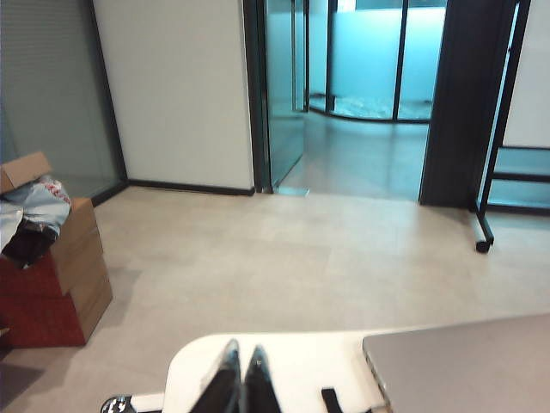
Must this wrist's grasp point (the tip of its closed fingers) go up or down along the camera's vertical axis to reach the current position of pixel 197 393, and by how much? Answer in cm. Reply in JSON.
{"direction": "down", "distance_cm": 14.3}

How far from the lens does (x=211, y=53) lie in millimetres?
2306

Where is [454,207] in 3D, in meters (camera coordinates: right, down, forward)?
(1.046, 0.001, 2.384)

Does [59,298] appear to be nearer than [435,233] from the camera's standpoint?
Yes

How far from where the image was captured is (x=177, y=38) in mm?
2322

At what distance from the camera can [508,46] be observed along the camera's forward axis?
1920mm

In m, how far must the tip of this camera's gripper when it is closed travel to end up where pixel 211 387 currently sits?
0.01

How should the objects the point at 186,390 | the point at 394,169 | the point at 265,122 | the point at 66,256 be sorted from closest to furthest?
the point at 186,390 < the point at 66,256 < the point at 265,122 < the point at 394,169

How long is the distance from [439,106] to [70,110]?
2.13 metres

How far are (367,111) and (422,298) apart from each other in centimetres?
283.9

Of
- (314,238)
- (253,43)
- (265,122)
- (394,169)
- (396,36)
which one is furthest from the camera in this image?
(396,36)

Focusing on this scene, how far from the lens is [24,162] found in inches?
47.01

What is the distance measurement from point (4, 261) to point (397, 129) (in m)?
3.80

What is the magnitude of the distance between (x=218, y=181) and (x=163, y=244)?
0.75m

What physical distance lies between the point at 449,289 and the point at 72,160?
220.5 centimetres

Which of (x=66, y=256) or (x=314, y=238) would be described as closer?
(x=66, y=256)

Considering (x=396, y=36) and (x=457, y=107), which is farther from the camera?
(x=396, y=36)

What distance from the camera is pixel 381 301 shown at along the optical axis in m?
1.58

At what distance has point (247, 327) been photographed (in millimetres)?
1460

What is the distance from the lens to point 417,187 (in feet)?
8.93

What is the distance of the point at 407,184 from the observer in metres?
2.76

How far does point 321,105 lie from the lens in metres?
4.33

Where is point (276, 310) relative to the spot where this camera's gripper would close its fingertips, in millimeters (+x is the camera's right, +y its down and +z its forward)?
(-15, 368, 1450)

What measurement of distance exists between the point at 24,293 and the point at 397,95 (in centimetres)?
338.5

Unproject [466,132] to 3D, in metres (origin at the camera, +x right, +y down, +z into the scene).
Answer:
(1.020, -0.414, 2.175)

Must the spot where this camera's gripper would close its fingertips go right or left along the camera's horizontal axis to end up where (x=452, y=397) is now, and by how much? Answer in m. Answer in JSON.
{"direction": "right", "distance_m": 0.160}

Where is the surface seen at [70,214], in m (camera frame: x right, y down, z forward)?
(-0.709, 0.024, 1.315)
